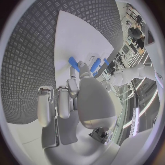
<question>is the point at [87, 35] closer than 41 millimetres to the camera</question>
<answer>no</answer>
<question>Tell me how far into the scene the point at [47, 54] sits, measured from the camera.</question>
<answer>about 7.1 centimetres</answer>
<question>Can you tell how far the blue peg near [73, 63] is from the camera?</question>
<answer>about 11.8 centimetres</answer>
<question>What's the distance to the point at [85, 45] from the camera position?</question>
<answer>about 11.3 centimetres</answer>
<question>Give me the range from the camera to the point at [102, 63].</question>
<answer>about 32.1 centimetres</answer>
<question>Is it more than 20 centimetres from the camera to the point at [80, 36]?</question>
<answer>no</answer>
